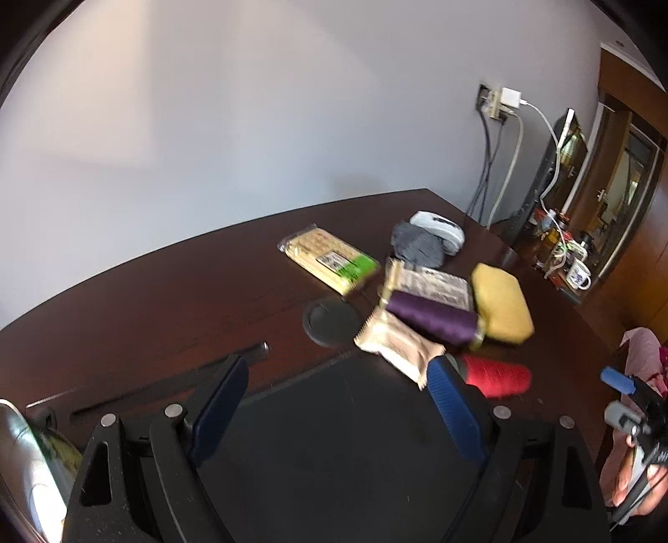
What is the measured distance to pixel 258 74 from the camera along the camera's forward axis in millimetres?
228

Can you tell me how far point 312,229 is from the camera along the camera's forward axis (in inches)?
13.41

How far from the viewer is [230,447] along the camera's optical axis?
0.530ft

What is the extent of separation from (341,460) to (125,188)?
0.375 m

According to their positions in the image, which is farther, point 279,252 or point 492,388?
point 279,252

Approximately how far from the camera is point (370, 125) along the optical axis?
14.43 inches

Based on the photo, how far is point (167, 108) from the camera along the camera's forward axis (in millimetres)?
197

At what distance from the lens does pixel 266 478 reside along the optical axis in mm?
149

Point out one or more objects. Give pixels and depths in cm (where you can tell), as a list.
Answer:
- dark wooden table [166, 301]: 25.2 cm
- black round disc [330, 321]: 25.9 cm
- monitor [542, 175]: 49.8 cm
- cracker pack [330, 262]: 29.1 cm
- flat black panel [334, 451]: 17.1 cm
- mug [578, 273]

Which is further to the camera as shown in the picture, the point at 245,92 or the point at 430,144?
the point at 430,144

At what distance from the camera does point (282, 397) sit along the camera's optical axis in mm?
199

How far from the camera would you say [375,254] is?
0.346m

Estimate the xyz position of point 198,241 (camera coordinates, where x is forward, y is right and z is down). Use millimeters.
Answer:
(330, -192, -64)

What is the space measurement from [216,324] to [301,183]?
0.838 ft

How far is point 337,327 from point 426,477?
0.544 ft

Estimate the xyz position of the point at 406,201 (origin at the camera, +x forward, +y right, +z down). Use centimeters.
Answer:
(48.1, 14.5, -16.9)

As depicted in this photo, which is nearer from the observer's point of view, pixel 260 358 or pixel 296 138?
pixel 260 358

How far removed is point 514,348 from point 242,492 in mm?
323
